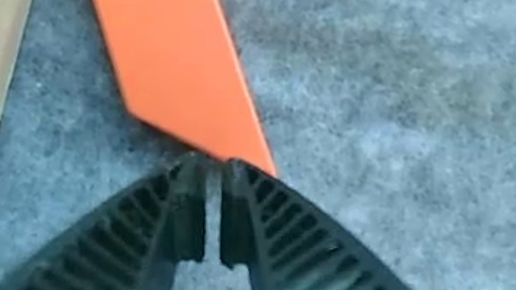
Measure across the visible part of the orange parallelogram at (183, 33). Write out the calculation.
Actual size ≈ 2.5 cm
Endpoints: (112, 58), (225, 20)
Size in pixels = √((225 - 112)² + (58 - 20)²) = 119 px
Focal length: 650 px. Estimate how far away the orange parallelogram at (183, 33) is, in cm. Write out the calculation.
Depth = focal length · actual size / size in pixels = 650 · 2.5 / 119 = 13.7 cm
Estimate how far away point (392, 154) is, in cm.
14.6
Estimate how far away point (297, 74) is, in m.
0.15
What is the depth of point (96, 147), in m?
0.14
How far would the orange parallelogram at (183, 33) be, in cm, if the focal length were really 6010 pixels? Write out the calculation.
Depth = focal length · actual size / size in pixels = 6010 · 2.5 / 119 = 126.3 cm
